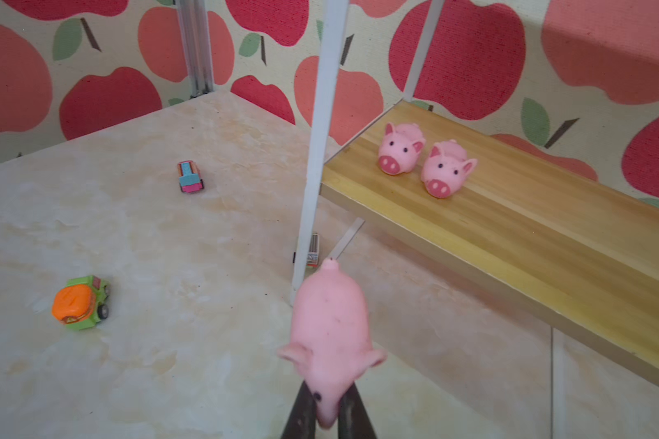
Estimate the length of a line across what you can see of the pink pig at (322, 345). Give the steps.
Physical size ≈ 2.7 cm
Edges: (294, 363), (367, 319)
Apparent size = √((367 - 294)² + (363 - 319)²) = 85 px
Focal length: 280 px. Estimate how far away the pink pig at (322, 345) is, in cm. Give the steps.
Distance from the camera = focal length · physical size / apparent size = 280 · 2.7 / 85 = 8.9 cm
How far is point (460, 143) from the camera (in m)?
0.276
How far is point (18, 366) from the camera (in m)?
0.232
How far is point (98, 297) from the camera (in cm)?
26.4
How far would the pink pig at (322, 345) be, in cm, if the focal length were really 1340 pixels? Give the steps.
Distance from the camera = focal length · physical size / apparent size = 1340 · 2.7 / 85 = 42.6 cm
